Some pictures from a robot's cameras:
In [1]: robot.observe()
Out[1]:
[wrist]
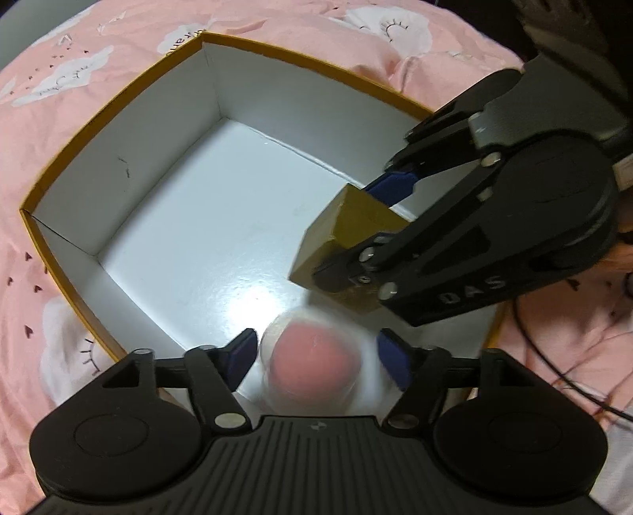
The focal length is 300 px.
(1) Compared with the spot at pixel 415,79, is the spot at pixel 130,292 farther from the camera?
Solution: no
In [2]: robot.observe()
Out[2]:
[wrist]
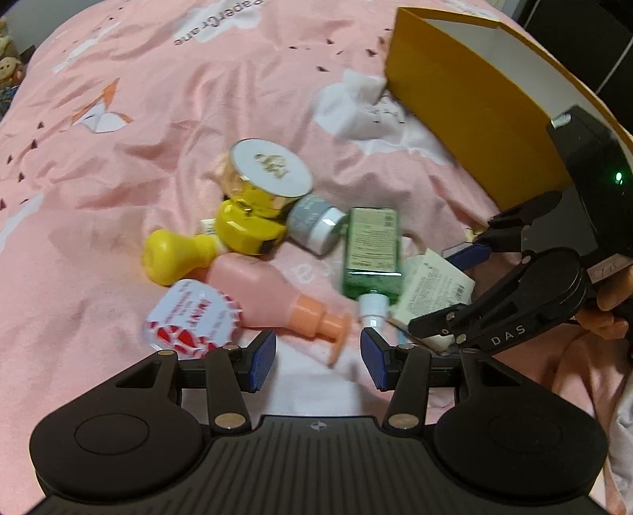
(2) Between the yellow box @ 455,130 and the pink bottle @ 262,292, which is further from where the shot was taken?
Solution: the yellow box
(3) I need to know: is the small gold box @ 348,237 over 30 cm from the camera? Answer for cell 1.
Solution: no
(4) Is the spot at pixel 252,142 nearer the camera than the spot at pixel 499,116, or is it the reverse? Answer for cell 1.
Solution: the spot at pixel 499,116
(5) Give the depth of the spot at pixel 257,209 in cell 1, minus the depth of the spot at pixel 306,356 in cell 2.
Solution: 6.8 cm
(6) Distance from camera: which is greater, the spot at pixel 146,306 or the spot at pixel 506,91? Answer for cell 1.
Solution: the spot at pixel 146,306
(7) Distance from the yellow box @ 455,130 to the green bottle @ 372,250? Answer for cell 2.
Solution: 16.6 cm
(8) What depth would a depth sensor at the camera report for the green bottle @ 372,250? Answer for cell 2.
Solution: 22.1 cm
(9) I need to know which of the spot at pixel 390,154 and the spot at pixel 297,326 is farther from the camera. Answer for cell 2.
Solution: the spot at pixel 390,154
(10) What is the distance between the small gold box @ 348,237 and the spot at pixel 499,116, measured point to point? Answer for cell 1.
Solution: 9.1 cm
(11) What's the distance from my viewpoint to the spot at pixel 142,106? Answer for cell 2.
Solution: 25.3 cm
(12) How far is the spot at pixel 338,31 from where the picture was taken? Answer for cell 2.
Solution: 37.7 cm
